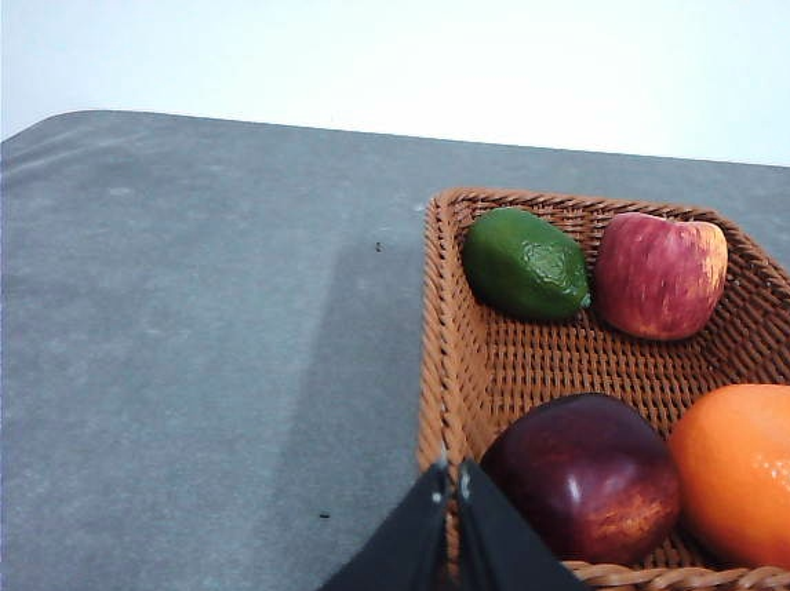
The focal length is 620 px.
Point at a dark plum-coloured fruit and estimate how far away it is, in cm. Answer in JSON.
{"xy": [589, 475], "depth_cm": 19.8}
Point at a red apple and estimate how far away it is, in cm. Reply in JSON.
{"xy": [661, 273], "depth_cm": 33.0}
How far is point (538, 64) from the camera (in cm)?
66.3
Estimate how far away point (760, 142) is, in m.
0.721
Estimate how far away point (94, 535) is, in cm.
23.9
